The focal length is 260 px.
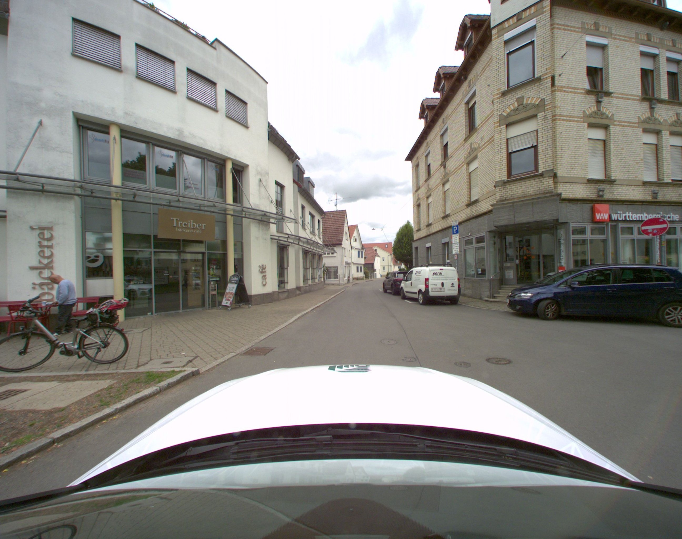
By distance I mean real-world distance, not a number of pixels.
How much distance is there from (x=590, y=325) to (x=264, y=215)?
10.9 m

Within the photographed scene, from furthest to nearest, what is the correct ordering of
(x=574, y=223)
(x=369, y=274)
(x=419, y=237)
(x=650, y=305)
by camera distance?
(x=369, y=274)
(x=419, y=237)
(x=574, y=223)
(x=650, y=305)

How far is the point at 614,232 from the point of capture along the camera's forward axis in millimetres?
10047

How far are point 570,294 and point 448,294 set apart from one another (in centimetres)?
432

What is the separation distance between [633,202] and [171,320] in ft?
58.1

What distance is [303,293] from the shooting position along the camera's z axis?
17.5 meters

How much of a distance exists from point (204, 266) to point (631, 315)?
45.2 feet

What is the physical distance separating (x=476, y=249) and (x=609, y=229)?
4.66 metres

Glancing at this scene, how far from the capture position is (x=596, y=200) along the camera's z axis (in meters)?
9.78

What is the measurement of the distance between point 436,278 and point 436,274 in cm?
16

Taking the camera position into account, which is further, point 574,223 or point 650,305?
point 574,223

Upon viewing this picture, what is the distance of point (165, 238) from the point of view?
8.81 meters

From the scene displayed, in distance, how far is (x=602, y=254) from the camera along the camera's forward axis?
10046 millimetres

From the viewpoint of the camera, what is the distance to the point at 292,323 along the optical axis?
769 centimetres

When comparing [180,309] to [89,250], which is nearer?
[89,250]

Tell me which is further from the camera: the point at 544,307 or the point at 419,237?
the point at 419,237

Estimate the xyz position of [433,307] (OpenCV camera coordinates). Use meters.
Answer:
(3.64, 1.59, 10.55)

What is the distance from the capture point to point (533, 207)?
9.17m

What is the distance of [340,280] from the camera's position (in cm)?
3111

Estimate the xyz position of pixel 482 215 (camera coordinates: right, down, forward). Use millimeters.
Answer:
(6332, -2406, 11785)

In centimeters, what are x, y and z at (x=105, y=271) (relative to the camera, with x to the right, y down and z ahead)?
(-772, 11, 820)

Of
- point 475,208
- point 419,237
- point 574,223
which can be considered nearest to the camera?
point 574,223

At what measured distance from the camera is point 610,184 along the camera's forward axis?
1010cm
